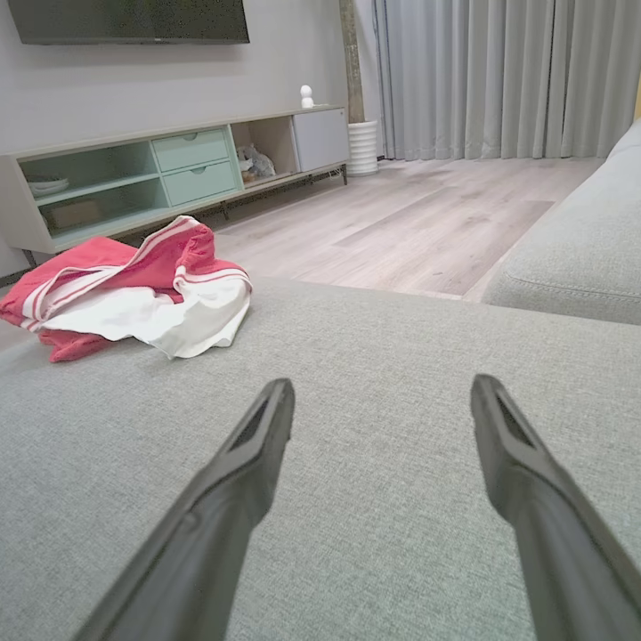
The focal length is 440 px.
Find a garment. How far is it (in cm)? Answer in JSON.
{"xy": [156, 292], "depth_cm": 43.3}
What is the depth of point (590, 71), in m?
2.887
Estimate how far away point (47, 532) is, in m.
0.225
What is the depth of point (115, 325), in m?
0.392
